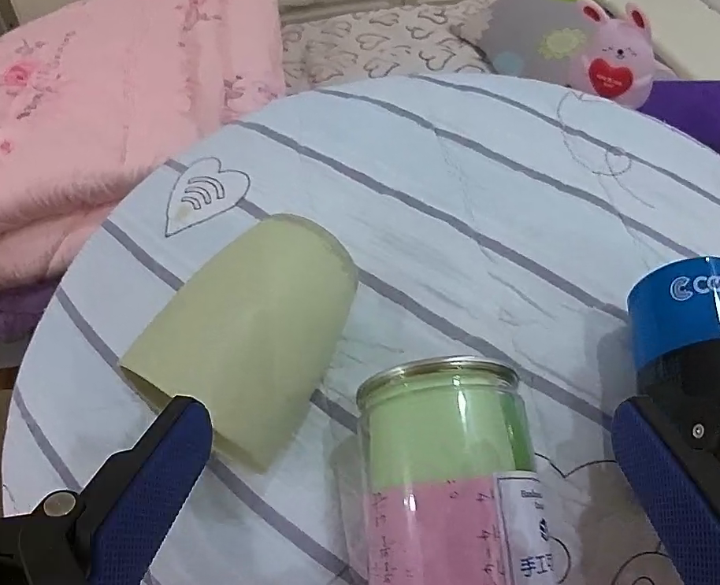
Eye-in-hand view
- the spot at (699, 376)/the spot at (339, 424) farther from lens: The spot at (339, 424)
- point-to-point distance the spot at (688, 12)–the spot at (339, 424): 1387 mm
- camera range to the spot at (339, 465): 214 mm
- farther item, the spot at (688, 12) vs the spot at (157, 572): The spot at (688, 12)
